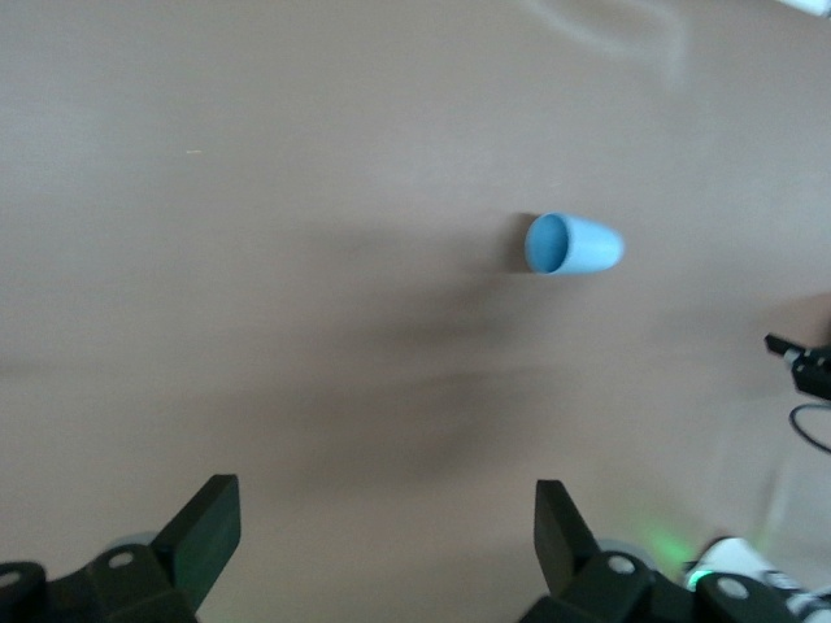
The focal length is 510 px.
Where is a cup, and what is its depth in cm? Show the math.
Location: (564, 243)
Edges: (575, 216), (575, 273)
Apparent size = 273 − 216 = 57 px
Physical size ≈ 6.8 cm
Depth = focal length × physical size / apparent size = 510 × 6.8 / 57 = 60.8 cm
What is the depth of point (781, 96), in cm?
78.3
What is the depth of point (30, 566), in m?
0.103
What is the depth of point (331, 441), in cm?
60.9
